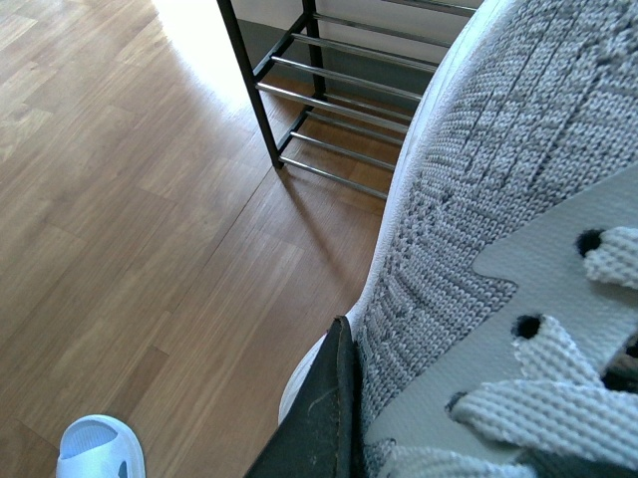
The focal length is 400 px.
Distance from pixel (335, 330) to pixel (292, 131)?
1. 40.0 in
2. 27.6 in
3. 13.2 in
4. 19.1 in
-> 2.
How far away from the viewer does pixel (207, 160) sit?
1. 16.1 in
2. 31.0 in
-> 2.
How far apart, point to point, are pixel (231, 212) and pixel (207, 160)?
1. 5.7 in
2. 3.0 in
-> 1.
